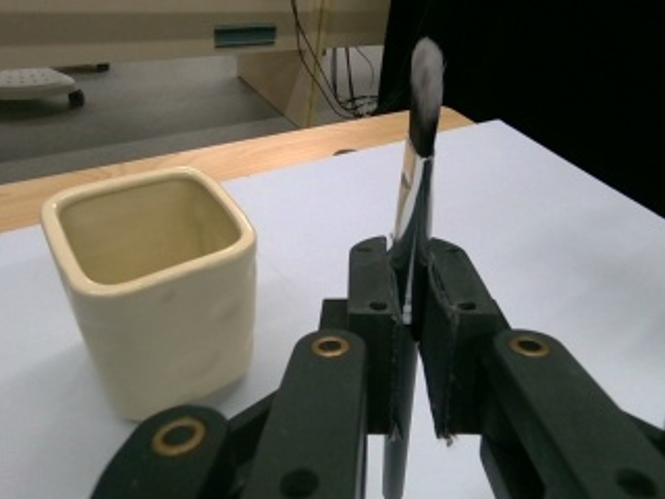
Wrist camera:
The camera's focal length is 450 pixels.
Query: Which of the surface at (512, 121) and the slender brush near (418, 154) is the camera farther from?
Result: The surface at (512, 121)
Query: Which of the surface at (61, 117) and the surface at (420, 263) is the camera farther from?
Result: The surface at (61, 117)
Query: Which of the surface at (479, 217) and the surface at (383, 298) is the camera farther from?
Result: The surface at (479, 217)
Query: Which of the surface at (333, 221) and the surface at (501, 175) is the camera farther from?
Result: The surface at (501, 175)
Query: what is distance between the surface at (61, 117) and the slender brush near (418, 154)
Result: ~73.9 inches
Query: Could you work out the distance between the surface at (420, 263) and the surface at (479, 217)?
Result: ~14.8 inches
Query: Could you tell me how far apart the surface at (383, 298) and the surface at (501, 175) really are?
Result: ~19.0 inches
